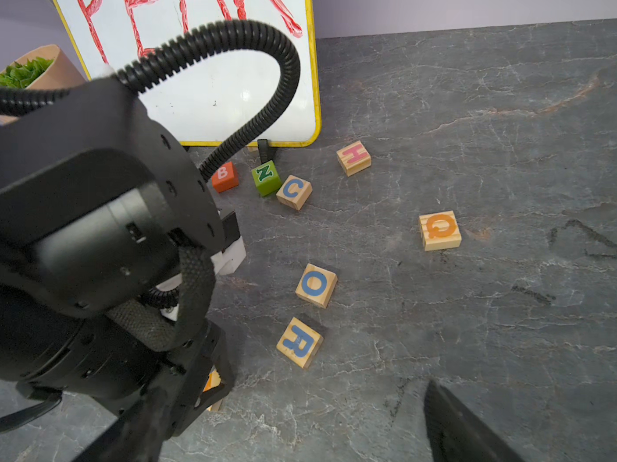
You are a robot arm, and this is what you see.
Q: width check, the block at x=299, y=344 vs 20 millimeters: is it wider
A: yep
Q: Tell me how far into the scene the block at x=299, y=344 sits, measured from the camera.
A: Looks like 25.4 centimeters.
